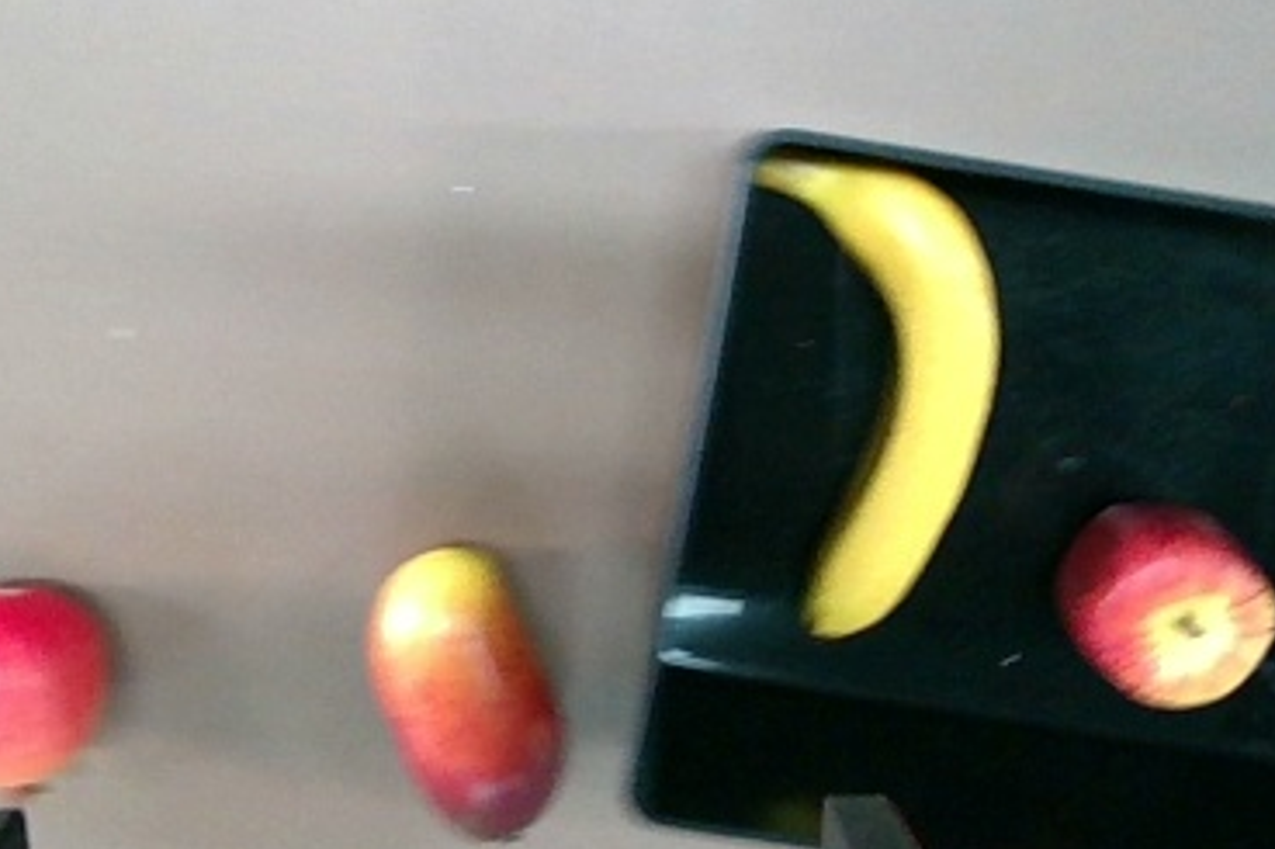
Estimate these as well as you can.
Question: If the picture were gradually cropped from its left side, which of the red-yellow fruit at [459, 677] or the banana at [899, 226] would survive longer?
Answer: the banana

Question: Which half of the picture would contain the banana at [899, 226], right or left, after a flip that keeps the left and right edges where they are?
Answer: right

